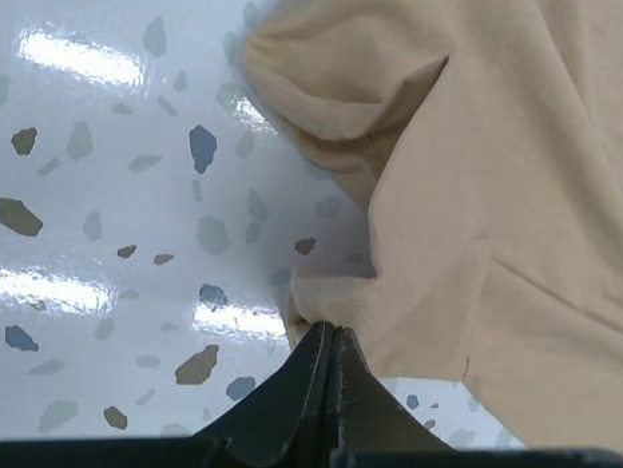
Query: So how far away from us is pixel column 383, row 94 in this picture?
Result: 258 mm.
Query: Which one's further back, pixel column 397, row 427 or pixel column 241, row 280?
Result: Pixel column 241, row 280 is deeper.
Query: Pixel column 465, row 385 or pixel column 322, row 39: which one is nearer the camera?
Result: The nearer one is pixel column 322, row 39.
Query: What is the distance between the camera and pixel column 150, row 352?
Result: Roughly 261 mm.
